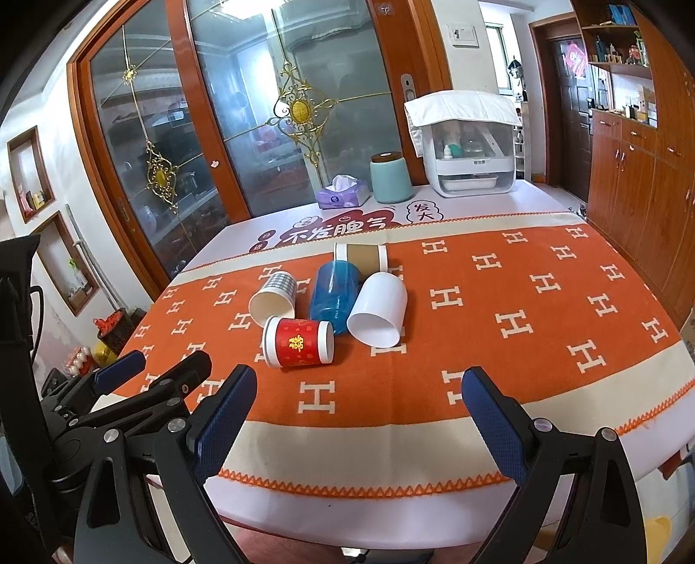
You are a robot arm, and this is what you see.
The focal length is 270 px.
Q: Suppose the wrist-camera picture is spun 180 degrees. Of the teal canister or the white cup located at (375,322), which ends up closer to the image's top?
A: The white cup
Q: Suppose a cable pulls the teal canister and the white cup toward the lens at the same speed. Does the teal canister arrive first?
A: No
